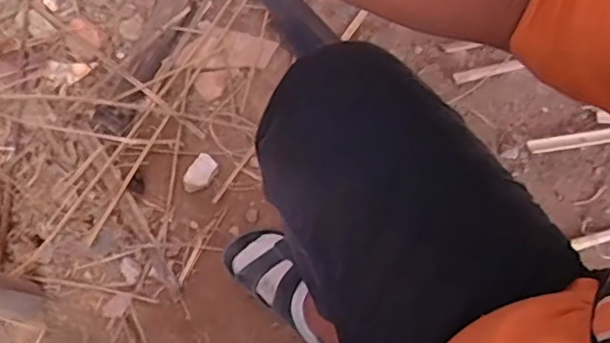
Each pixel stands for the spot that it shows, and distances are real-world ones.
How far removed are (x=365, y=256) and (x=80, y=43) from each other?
0.684m

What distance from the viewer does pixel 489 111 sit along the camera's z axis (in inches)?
40.24

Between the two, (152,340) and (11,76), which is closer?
(152,340)

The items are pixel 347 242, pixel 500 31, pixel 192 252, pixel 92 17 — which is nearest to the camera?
pixel 500 31

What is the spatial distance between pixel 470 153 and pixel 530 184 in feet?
1.643

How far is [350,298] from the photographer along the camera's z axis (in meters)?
0.526

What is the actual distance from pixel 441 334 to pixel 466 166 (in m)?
0.148

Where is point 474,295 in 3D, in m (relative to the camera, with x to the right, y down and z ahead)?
(0.148, 0.108, 0.535)

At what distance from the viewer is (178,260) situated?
2.956 ft

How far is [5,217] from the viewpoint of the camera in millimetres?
870

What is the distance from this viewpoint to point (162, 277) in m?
0.886

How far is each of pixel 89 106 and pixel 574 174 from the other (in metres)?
0.785

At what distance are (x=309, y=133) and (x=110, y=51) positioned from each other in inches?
23.52

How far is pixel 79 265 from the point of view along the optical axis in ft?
2.894

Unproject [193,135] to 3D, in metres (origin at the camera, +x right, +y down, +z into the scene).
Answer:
(-0.175, -0.056, 0.963)

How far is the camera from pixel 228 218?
927mm

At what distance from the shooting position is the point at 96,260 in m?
0.886

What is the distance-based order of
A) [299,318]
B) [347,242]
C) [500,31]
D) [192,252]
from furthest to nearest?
[192,252] > [299,318] > [347,242] > [500,31]

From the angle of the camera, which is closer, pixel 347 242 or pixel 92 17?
pixel 347 242

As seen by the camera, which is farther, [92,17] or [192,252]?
[92,17]

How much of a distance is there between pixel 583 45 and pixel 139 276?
71.8 centimetres

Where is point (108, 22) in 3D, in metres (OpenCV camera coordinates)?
(-0.332, -0.252, 1.036)

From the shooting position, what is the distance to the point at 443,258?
0.540m
